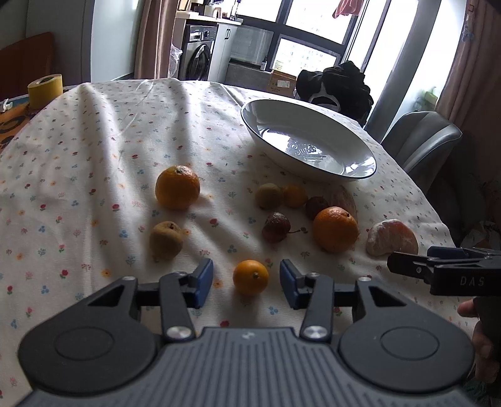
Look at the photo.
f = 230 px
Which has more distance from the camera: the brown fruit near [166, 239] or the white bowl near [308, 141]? white bowl
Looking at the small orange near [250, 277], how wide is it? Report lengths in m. 0.023
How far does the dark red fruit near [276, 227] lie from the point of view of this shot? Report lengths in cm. 18.0
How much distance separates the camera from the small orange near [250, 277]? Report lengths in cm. 14.3
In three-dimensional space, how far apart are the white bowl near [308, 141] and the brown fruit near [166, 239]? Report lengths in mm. 269
